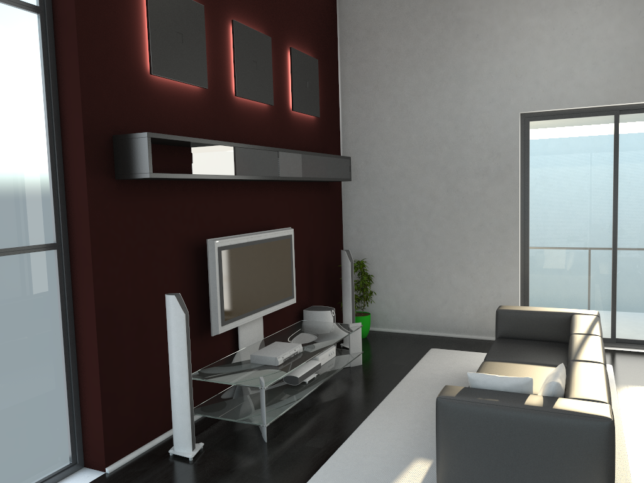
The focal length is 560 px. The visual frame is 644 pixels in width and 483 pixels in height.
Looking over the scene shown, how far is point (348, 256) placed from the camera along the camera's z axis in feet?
21.4

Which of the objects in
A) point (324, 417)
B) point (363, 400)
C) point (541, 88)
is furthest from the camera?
point (541, 88)

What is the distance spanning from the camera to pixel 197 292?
4666 millimetres

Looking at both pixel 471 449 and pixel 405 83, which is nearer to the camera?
pixel 471 449

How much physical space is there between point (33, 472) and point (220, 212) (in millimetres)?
2415

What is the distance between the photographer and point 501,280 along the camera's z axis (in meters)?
6.69

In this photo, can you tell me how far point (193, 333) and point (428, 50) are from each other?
4463mm

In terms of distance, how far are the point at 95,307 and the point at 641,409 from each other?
432 cm

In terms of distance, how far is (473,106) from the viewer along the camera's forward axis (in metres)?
6.64

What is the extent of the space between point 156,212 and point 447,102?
404 centimetres

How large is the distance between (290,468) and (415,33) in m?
5.30

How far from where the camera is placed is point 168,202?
4.34 meters

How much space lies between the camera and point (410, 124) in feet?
22.9

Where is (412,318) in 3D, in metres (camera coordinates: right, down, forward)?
(1.17, 1.00, 7.21)

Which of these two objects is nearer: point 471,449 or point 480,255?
point 471,449

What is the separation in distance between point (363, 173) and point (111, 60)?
13.3 feet

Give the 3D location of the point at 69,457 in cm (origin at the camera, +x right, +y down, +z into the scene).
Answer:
(-171, 146, 377)

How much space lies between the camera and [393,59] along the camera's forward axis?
7.00 m

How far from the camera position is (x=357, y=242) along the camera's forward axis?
7.43 meters

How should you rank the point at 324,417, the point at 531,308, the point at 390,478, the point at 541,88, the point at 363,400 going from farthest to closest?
the point at 541,88 > the point at 531,308 > the point at 363,400 > the point at 324,417 > the point at 390,478

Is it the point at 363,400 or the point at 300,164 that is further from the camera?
the point at 300,164

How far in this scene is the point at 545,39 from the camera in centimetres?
625

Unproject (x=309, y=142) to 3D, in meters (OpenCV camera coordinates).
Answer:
(-0.15, -1.16, 6.55)
